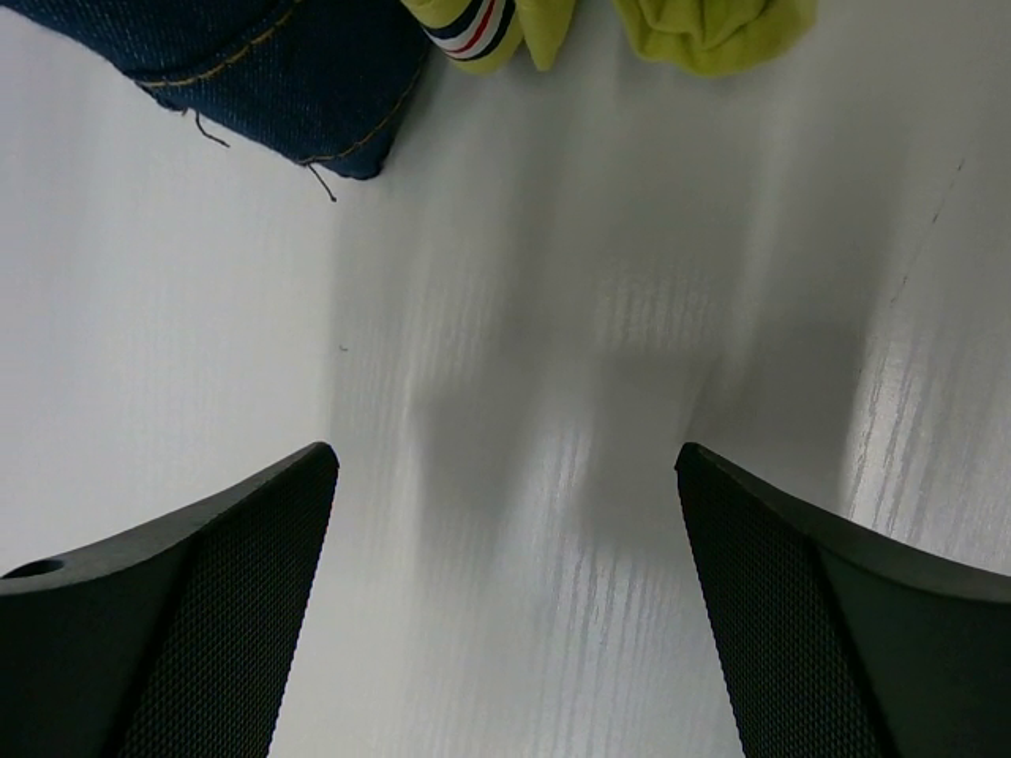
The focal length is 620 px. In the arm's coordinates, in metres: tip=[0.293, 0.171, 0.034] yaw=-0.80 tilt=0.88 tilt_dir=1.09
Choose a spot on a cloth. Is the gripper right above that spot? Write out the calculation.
Cloth: at (310, 78)
Going straight down, the gripper lands at: (534, 440)
Gap right in the image ≈ -0.025 m
Gap up in the image ≈ 0.077 m
Image right, in the arm's axes = (cos(yaw), sin(yaw)) = (cos(-0.80), sin(-0.80)) = (0.697, -0.717)
Image up, in the arm's axes = (-sin(yaw), cos(yaw)) = (0.717, 0.697)
Move = gap right × image right + gap up × image up = -0.025 × (0.697, -0.717) + 0.077 × (0.717, 0.697) = (0.038, 0.072) m
New position = tip + move = (0.293, 0.171) + (0.038, 0.072) = (0.331, 0.243) m
Distance to move = √(0.038² + 0.072²) = 0.081 m
Lined up (within 0.02 m)? 0.081 ≥ 0.02, so no
